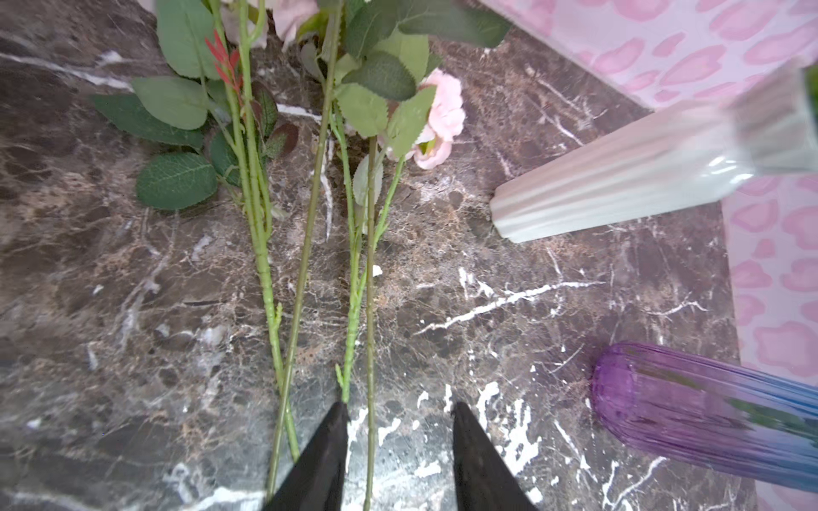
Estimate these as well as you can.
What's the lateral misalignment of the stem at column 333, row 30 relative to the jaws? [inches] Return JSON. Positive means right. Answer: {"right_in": -1.7}
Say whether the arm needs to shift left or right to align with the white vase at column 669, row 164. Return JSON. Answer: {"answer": "right"}
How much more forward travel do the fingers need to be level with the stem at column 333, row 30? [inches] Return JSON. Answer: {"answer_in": 6.3}
